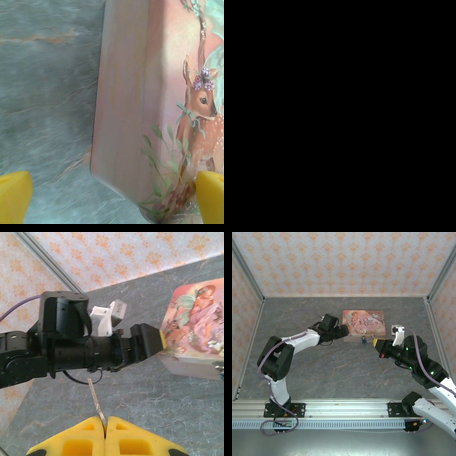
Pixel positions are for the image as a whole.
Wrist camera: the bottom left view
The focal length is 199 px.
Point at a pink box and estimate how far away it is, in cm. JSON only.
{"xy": [210, 318], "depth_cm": 33.7}
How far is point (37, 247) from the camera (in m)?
0.809
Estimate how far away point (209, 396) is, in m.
0.358
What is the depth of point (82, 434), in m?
0.074
